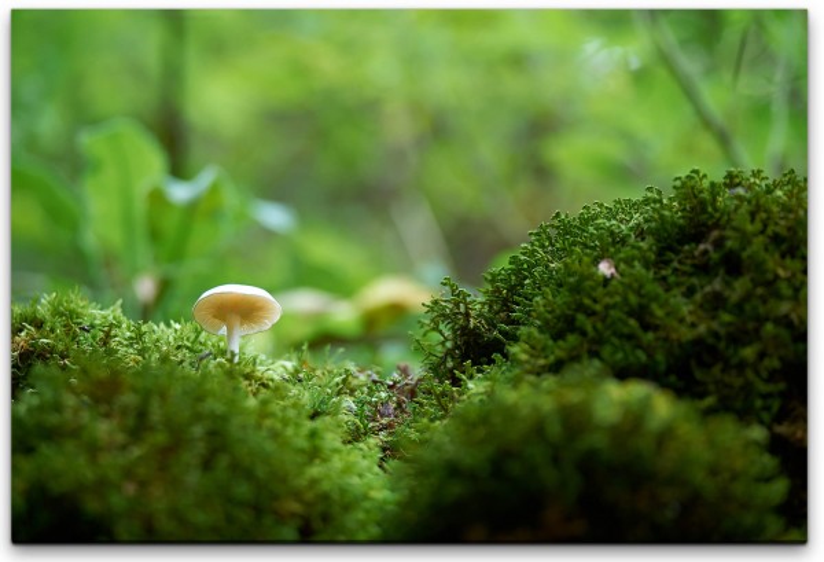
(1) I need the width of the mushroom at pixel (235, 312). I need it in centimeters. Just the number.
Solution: 2.2
